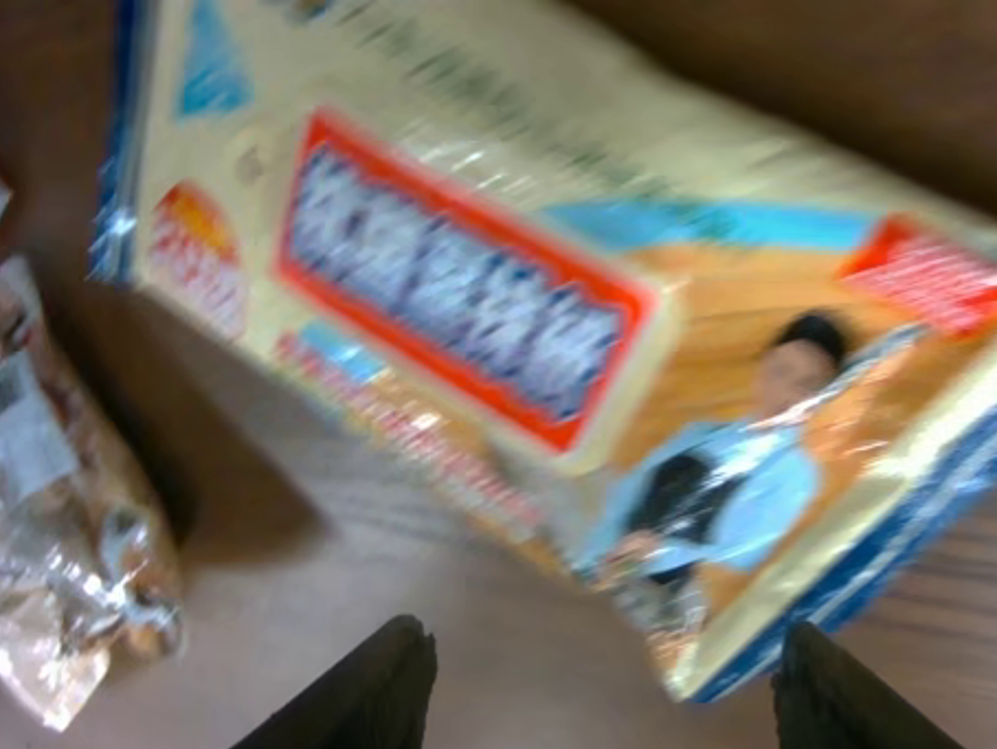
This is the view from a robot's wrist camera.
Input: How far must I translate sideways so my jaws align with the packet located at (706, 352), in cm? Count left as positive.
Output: -2.1
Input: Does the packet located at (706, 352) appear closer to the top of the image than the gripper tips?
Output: yes
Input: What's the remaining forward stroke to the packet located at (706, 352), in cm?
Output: 6.3
